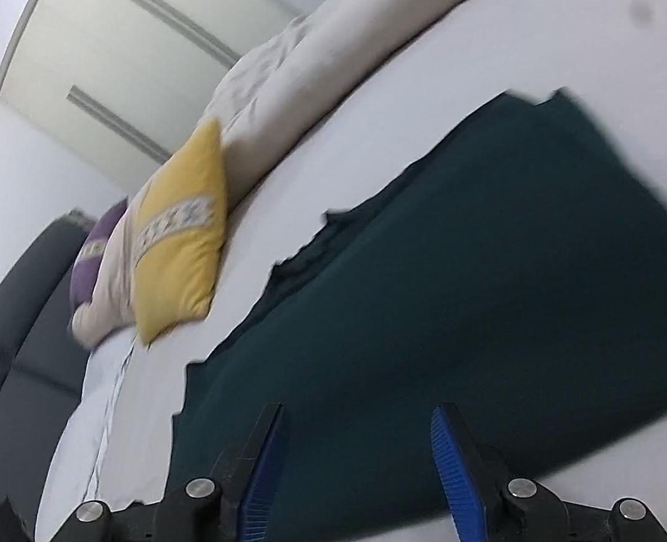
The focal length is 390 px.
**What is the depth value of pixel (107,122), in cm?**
Approximately 226.5 cm

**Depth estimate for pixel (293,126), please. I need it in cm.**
Approximately 72.9 cm

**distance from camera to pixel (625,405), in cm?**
Approximately 10.9 cm

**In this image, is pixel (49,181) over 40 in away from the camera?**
Yes

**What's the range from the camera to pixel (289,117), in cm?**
Approximately 71.4 cm

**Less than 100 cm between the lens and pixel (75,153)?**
No

